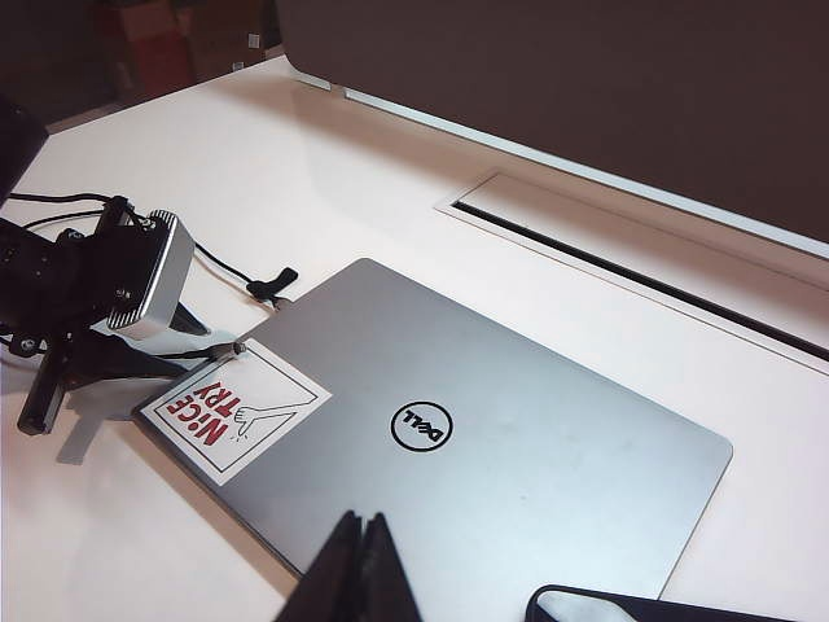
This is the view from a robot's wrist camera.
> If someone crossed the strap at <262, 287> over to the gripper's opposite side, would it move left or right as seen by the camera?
right
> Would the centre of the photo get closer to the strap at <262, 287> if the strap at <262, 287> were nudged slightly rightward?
yes
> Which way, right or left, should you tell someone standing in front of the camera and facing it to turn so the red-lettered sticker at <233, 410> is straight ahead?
right
